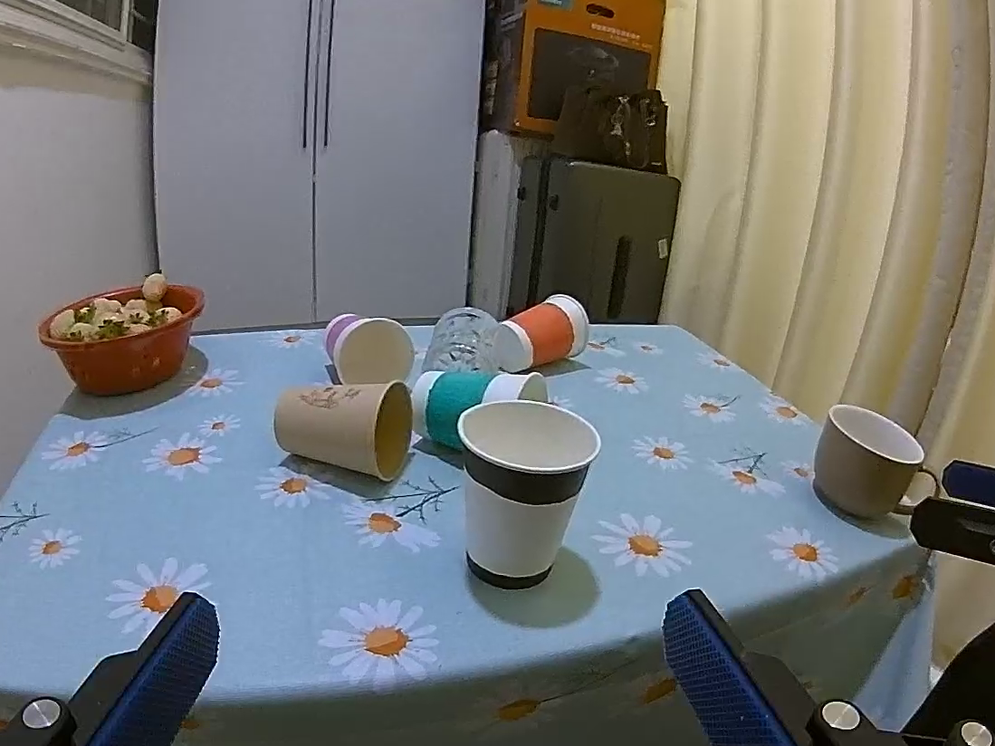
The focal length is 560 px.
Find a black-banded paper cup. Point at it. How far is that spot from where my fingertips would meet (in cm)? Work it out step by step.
Where the fingertips would meet: pixel (443, 589), depth ≈ 13.1 cm
Black-banded paper cup: pixel (514, 533), depth ≈ 29.0 cm
Forward = object depth − fingertip depth = 29.0 − 13.1 = 15.9 cm
Right of the fingertips ≈ 3.7 cm
Down from the fingertips ≈ 1.3 cm
Straight-line distance = √(forward² + right² + down²) = √(15.9² + 3.7² + 1.3²) = 16.4 cm
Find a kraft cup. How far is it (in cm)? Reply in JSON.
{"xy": [358, 427], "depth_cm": 36.7}
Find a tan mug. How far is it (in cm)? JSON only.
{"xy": [866, 460], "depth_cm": 34.9}
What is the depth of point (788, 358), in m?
1.052
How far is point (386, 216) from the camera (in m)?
1.641
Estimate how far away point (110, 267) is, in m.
1.193
